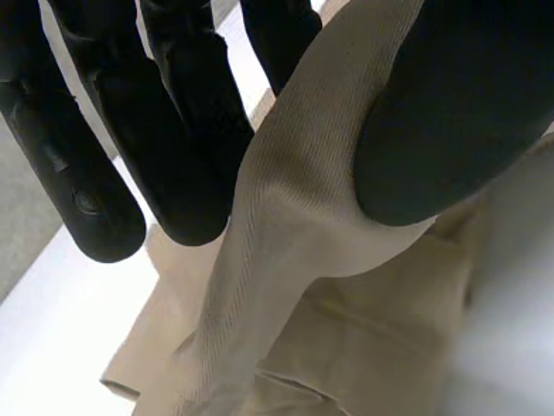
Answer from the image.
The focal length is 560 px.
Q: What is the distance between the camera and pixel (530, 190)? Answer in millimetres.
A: 415 millimetres
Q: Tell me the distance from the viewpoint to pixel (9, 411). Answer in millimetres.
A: 521 millimetres
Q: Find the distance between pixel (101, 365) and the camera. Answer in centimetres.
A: 50.1 centimetres
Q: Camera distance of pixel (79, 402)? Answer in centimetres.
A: 48.4 centimetres
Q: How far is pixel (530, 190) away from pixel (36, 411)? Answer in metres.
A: 0.471 metres
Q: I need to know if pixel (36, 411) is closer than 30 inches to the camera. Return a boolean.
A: true
